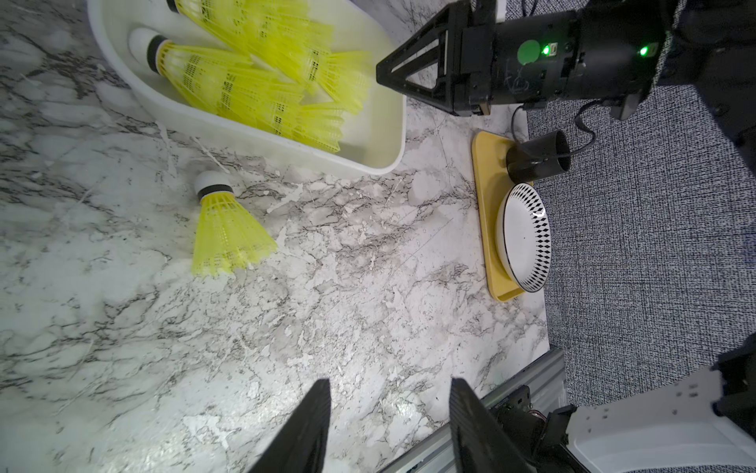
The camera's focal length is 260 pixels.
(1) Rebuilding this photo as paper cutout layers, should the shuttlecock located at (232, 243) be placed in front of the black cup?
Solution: yes
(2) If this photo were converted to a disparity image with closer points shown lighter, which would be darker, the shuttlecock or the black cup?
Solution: the black cup
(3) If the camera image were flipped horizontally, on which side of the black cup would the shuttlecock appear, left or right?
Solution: right
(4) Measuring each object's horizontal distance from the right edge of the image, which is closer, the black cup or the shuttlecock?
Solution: the black cup
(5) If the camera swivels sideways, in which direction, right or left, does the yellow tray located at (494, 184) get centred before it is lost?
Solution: right
